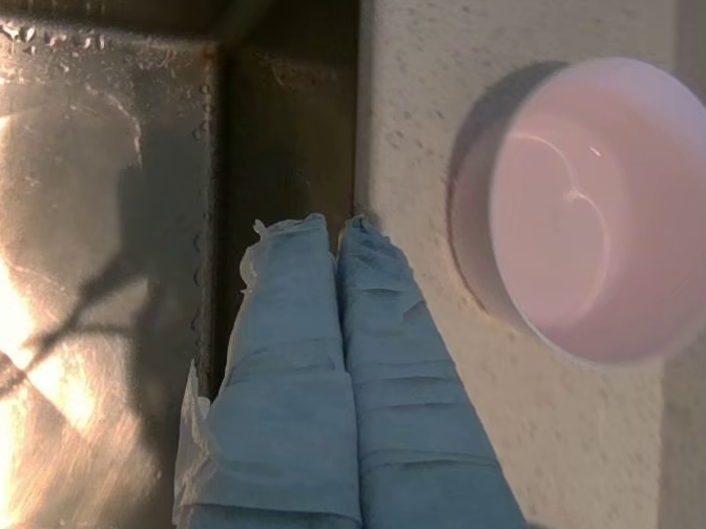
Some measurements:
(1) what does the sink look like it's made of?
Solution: It looks like metal, probably stainless steel.
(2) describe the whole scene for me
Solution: A gripper with its fingers wrapped in blue tape-like material is over the edge between a wet metal sink and a pale speckled counter. A smooth pink bowl sits on the counter on the right. Bright warm light and a dark shadow fall across the sink on the left.
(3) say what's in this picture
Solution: Two blue-wrapped gripper fingers point toward the edge of a metal sink, with a pink bowl on the speckled counter to the right.
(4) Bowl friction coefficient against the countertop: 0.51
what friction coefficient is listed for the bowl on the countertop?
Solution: 0.51
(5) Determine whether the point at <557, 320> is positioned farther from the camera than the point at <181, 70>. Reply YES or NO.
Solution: NO
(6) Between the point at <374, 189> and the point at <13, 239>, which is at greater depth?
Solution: the point at <13, 239>
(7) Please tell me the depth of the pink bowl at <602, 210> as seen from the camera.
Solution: 327 millimetres
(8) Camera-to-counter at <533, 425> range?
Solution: 322 millimetres
